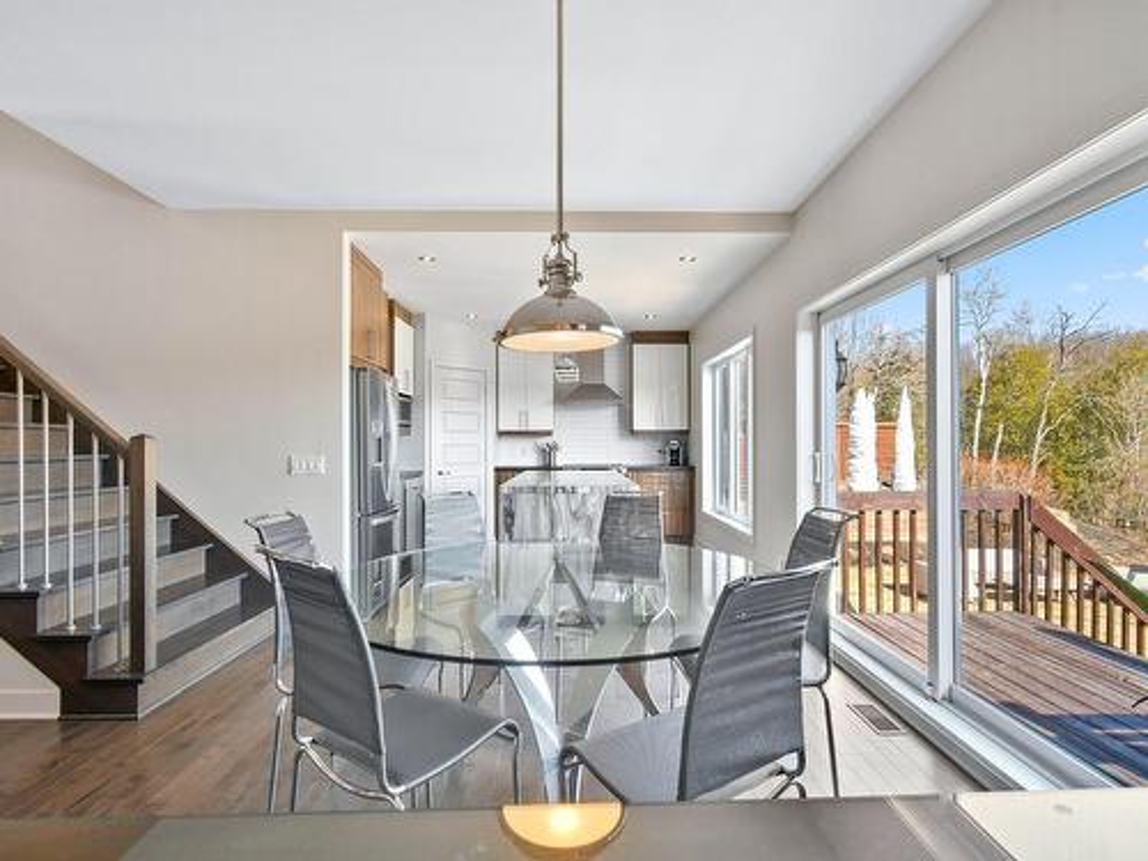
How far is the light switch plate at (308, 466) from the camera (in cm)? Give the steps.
Opposite edges: (286, 465), (326, 465)
Real size ≈ 24.2 cm
Size in the image = 326 − 286 = 40 px
Focal length ≈ 650 px
Distance = focal length × real size ÷ size in the image = 650 × 24.2 ÷ 40 = 393.2 cm
